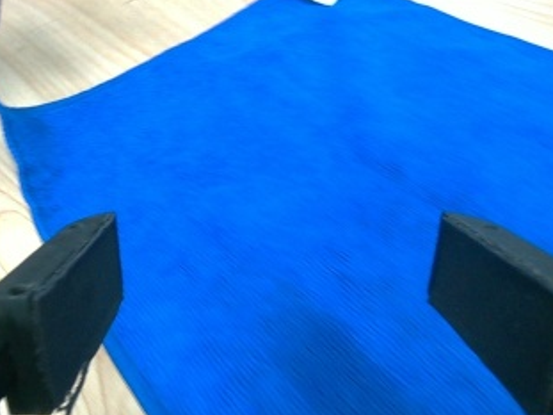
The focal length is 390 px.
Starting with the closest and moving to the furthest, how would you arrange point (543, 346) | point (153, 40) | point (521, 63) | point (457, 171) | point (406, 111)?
point (543, 346) < point (457, 171) < point (406, 111) < point (521, 63) < point (153, 40)

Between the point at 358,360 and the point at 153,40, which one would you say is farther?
the point at 153,40

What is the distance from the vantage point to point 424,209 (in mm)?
185

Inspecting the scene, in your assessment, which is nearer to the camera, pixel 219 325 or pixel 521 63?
pixel 219 325

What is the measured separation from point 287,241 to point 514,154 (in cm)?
12.6

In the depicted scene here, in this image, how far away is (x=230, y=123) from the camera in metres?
0.22

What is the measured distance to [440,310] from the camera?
10.0 cm

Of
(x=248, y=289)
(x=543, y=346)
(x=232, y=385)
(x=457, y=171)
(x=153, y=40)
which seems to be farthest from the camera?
(x=153, y=40)

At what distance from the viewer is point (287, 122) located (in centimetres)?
22.0

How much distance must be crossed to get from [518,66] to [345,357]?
0.685ft

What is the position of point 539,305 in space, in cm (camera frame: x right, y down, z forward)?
(4.5, 1.7, 7.0)

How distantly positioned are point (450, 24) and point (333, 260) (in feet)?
0.67

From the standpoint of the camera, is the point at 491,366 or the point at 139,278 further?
the point at 139,278

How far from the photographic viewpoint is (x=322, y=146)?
20.8 centimetres

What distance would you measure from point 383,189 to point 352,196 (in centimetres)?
1.6

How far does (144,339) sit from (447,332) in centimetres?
11.7

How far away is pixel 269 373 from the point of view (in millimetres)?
143

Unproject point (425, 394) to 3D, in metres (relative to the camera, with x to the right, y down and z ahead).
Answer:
(0.052, 0.066, 0.140)

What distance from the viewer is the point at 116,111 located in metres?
0.23

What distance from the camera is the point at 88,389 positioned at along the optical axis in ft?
0.46

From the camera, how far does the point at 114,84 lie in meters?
0.24

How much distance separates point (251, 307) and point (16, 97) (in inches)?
8.51

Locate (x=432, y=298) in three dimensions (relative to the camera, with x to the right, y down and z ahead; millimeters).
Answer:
(40, 23, 103)
